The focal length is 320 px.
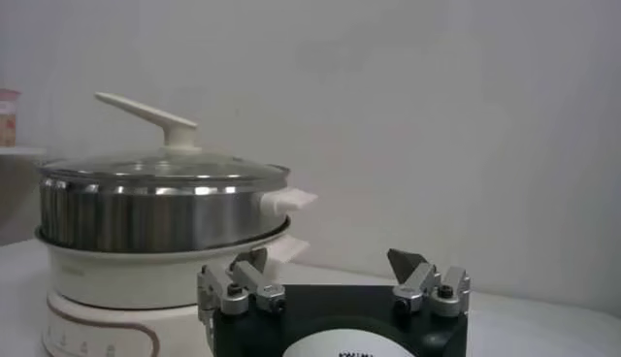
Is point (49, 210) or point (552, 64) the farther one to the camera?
point (552, 64)

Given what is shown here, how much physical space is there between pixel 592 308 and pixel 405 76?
1.694 ft

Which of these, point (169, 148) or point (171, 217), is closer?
point (171, 217)

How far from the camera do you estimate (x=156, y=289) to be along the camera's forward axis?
12.24 inches

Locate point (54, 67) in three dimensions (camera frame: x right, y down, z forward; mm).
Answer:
(-734, -325, 902)

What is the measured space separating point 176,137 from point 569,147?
2.021 ft

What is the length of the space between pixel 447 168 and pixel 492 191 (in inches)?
3.41

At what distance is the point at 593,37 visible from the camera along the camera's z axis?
50.9 cm

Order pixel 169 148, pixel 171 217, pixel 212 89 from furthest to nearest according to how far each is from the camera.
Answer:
pixel 212 89
pixel 169 148
pixel 171 217

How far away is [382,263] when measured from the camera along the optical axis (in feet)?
2.130

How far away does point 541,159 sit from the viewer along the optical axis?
54.6cm

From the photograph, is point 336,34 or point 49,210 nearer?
point 49,210

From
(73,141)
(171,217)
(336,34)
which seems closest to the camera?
(171,217)

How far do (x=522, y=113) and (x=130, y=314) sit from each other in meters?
0.637

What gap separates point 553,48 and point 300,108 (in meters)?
0.455

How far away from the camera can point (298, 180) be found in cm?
69.1

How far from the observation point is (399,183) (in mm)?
625

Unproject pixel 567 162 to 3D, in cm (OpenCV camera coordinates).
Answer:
(42.5, -3.3, 53.5)

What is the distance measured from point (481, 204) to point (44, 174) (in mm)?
633

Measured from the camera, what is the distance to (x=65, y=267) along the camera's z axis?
312 millimetres

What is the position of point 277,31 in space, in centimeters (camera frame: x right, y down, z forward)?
(-7.7, -31.9, 68.0)

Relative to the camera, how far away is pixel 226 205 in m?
0.327

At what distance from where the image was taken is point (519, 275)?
576mm
